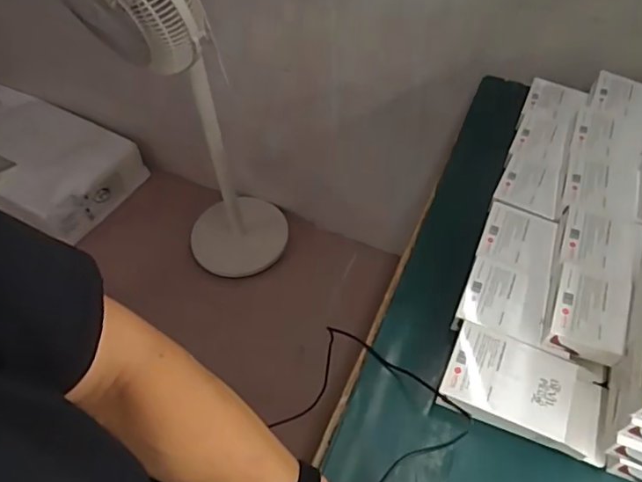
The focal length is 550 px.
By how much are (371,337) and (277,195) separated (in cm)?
100.9

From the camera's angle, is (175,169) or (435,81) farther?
(175,169)

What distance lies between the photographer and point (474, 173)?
0.896 metres

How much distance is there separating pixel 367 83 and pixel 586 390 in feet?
2.921

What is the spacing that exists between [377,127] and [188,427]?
1.079 metres

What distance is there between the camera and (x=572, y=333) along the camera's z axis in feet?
1.943

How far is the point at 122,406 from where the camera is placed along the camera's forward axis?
40.4 centimetres

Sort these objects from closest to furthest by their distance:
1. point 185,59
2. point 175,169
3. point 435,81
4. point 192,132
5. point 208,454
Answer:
point 208,454 → point 185,59 → point 435,81 → point 192,132 → point 175,169

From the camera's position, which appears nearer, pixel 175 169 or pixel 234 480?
pixel 234 480

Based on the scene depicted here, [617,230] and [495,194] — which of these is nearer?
[617,230]

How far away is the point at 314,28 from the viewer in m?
1.278

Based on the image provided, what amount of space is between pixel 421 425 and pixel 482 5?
847 mm

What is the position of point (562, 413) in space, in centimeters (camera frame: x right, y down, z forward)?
(25.9, 18.5, 58.1)

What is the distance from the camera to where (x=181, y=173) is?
189.0cm

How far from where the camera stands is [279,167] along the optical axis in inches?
62.10

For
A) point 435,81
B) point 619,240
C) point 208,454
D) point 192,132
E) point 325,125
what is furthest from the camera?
point 192,132

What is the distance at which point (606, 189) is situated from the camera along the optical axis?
0.725m

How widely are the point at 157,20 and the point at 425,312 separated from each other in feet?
1.987

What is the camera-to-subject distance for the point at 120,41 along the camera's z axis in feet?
2.945

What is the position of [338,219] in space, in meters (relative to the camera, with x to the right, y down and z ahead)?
(0.052, -0.065, 1.616)

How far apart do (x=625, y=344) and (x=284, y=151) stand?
1.110 metres

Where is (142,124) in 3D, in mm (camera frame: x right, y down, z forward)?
(-550, -362, 1721)

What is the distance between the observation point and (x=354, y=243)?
5.361 feet
